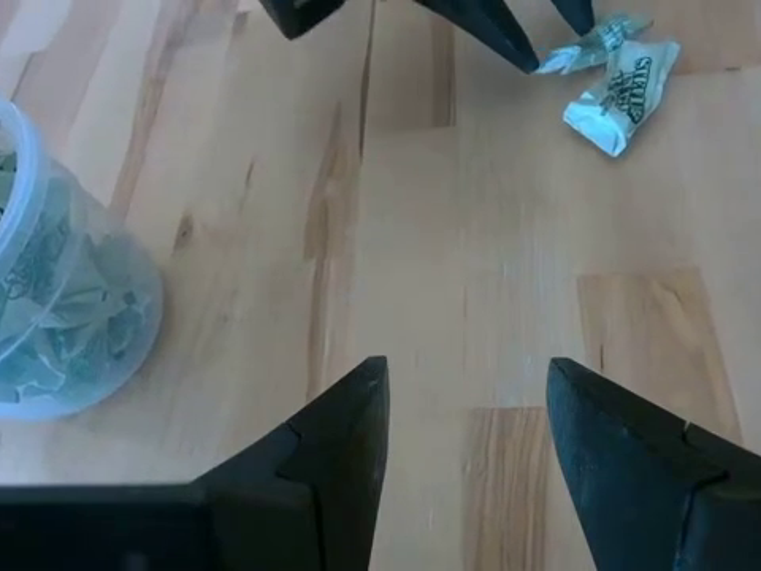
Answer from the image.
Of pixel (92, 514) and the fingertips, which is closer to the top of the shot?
The fingertips are nearer the top of the shot than pixel (92, 514).
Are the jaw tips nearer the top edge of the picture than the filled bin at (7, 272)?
No.
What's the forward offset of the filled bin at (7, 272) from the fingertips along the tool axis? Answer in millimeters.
To be level with the filled bin at (7, 272), the gripper must still advance 37 mm.
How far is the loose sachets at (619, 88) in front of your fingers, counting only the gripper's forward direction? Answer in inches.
In the gripper's forward direction, the gap from the tips to the loose sachets at (619, 88) measures 5.3 in.
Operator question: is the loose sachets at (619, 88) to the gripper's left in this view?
no
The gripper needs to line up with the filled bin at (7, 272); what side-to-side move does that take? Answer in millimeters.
The sideways correction needed to align the end effector with the filled bin at (7, 272) is 125 mm left.
